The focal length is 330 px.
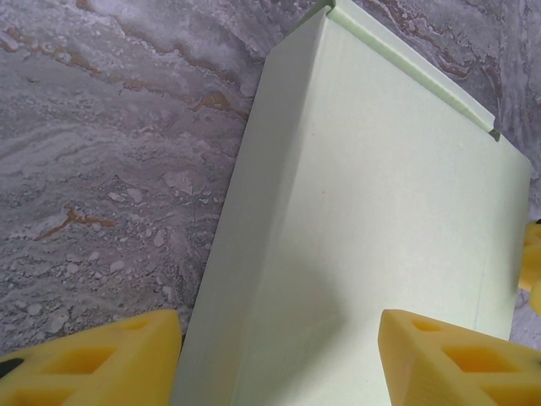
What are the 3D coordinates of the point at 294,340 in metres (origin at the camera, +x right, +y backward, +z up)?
(0.006, -0.092, -0.038)

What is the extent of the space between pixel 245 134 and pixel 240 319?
71 millimetres

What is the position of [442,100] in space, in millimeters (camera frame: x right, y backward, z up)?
(66, -129, 40)

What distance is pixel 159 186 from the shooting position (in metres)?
0.115

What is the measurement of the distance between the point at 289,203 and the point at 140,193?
54 mm

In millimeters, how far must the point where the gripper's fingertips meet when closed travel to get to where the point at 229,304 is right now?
16

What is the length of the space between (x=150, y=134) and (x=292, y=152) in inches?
2.08

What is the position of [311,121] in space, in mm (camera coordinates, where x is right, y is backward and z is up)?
(11, -96, 24)

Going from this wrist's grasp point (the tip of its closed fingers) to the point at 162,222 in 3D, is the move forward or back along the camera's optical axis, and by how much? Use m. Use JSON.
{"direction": "forward", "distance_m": 0.023}

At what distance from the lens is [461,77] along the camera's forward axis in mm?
208

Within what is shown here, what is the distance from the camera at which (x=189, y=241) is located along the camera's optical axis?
120 millimetres

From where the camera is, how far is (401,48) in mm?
115

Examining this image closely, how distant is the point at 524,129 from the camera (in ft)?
0.814

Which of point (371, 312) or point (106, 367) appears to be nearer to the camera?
point (106, 367)

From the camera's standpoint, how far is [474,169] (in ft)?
0.457

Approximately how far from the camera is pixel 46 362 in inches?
2.49

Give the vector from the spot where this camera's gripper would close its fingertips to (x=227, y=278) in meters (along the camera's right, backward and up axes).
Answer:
(-0.016, -0.011, 0.011)

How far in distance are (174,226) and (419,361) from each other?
8.6 centimetres

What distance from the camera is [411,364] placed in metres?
0.072

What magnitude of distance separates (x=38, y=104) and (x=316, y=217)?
0.089 meters

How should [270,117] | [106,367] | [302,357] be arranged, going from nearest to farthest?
[106,367] → [302,357] → [270,117]

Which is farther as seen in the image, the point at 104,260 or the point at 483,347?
the point at 104,260

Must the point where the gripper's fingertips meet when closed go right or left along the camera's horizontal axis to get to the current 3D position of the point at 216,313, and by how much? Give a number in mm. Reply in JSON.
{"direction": "left", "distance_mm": 19}

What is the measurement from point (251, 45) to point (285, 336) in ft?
0.361

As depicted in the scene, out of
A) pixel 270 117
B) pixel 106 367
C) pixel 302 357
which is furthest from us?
pixel 270 117

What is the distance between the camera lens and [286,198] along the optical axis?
0.092m
